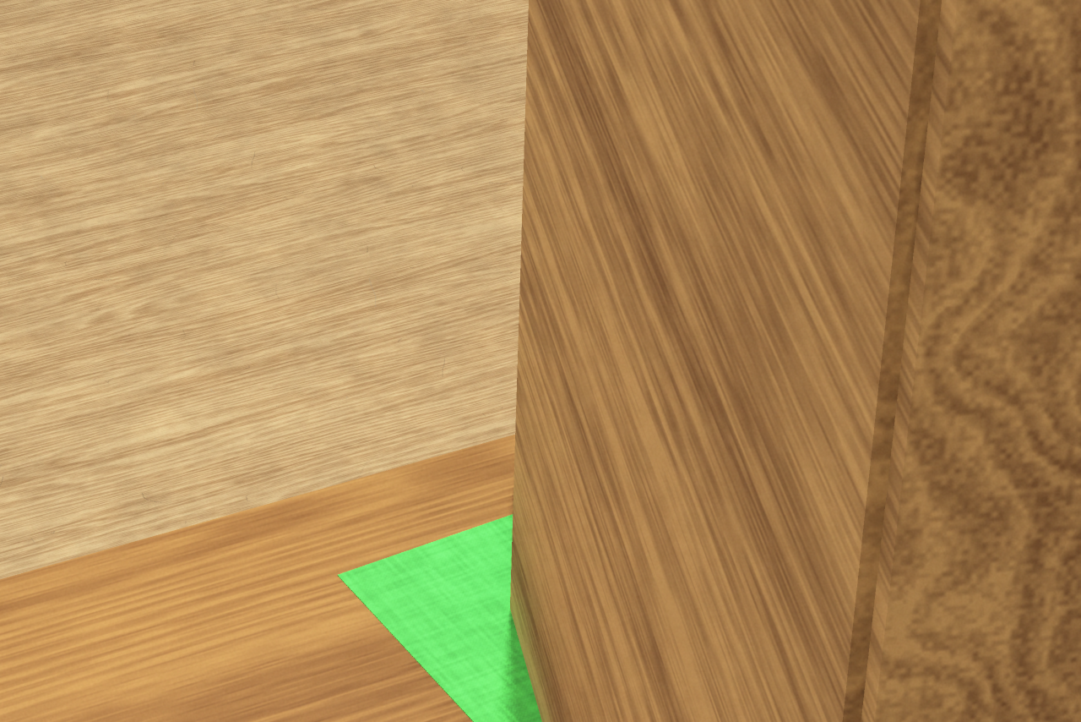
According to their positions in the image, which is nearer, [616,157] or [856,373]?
[856,373]

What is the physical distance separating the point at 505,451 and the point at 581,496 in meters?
0.21

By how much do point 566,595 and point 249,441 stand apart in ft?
5.21

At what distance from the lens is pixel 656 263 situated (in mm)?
689

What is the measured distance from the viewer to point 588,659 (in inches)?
31.95

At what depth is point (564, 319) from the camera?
809mm

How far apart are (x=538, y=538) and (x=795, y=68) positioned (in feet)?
1.11

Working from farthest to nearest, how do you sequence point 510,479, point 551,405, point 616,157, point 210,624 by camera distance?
point 510,479 → point 210,624 → point 551,405 → point 616,157

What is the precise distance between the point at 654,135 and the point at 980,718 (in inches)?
7.01

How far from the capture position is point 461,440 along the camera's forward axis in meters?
2.42

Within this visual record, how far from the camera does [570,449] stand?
0.81 metres

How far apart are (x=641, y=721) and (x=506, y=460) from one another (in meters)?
0.27

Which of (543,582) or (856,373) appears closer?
(856,373)

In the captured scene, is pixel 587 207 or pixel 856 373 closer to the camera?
pixel 856 373

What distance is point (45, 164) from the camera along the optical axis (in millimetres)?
2762

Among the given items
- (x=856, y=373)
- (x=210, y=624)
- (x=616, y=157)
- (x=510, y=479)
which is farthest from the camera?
(x=510, y=479)

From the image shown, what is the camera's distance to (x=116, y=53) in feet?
9.65

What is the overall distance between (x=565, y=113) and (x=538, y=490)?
13.1 cm

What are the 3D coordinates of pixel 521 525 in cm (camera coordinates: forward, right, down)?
(90.5, -0.6, 4.8)

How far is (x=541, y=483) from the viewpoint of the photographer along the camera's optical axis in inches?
34.00

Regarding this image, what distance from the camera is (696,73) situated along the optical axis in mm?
636

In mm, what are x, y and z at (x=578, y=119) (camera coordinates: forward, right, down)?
(768, 10, -60)

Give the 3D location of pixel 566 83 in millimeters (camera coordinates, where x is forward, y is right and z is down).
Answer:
(781, 7, -70)
